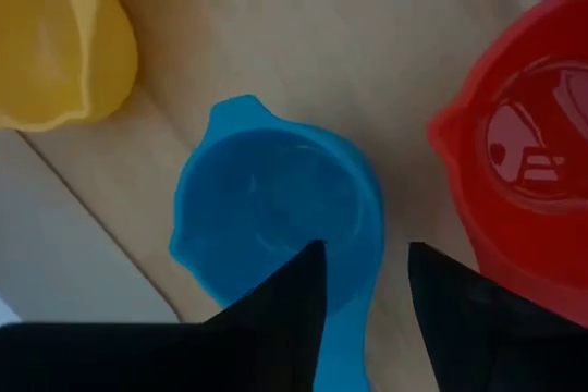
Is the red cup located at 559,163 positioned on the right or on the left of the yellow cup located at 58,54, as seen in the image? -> right
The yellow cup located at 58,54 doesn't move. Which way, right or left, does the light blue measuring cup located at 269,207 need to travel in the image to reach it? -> left
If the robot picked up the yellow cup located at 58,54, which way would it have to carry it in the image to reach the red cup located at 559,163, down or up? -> down
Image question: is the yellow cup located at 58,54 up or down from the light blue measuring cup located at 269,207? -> up
